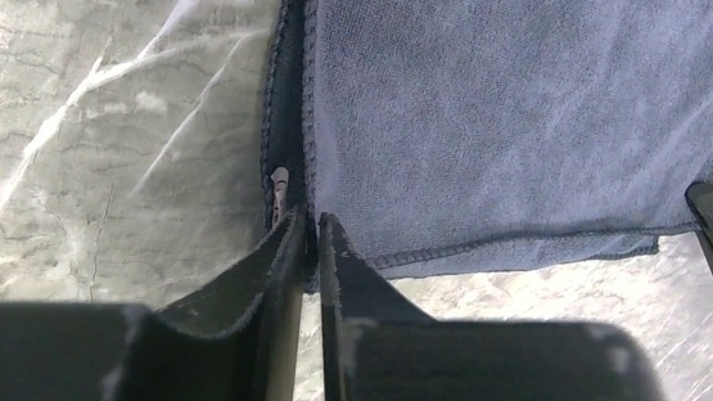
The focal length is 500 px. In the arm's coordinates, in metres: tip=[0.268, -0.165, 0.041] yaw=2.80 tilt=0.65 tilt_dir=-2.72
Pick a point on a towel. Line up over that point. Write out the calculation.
Towel: pixel (513, 44)
Going straight down, the gripper lands at: (277, 183)
Error right in the picture: about 0.095 m
Error up in the picture: about 0.039 m
Picture right, in the arm's axes = (cos(yaw), sin(yaw)) = (cos(2.80), sin(2.80)) = (-0.942, 0.335)
Picture up, in the arm's axes = (-sin(yaw), cos(yaw)) = (-0.335, -0.942)
Move = error right * picture right + error up * picture up = 0.095 * (-0.942, 0.335) + 0.039 * (-0.335, -0.942) = (-0.103, -0.005) m
Goal = tip + move = (0.268, -0.165) + (-0.103, -0.005) = (0.165, -0.170) m
Distance to move = sqrt((-0.103)^2 + (-0.005)^2) = 0.103 m
Lined up before moving (within 0.02 m)? 0.103 >= 0.02, so no
